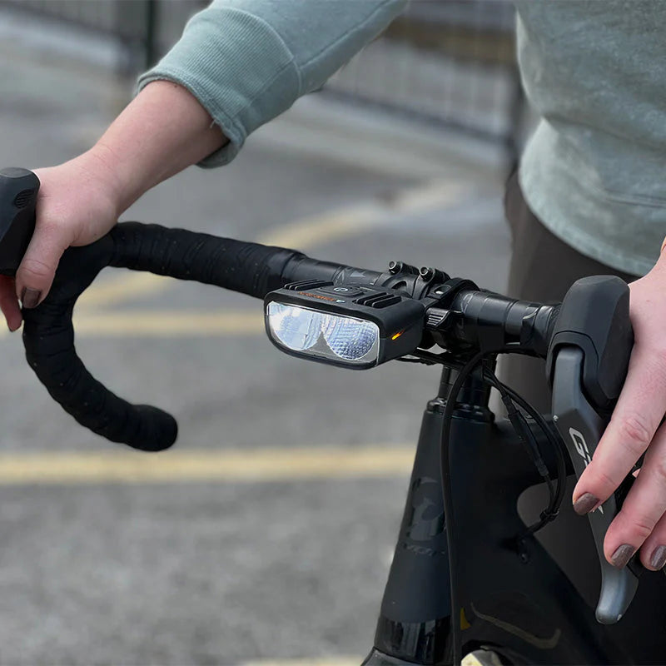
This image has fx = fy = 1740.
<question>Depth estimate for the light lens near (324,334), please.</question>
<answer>875 mm</answer>
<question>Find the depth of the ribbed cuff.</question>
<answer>1044 mm</answer>
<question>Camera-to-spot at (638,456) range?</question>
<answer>822 mm</answer>
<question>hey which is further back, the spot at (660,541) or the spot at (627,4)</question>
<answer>the spot at (627,4)</answer>
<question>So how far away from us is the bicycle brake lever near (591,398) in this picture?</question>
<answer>825 mm</answer>
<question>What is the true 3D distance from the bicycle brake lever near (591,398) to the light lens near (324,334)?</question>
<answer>139 mm</answer>
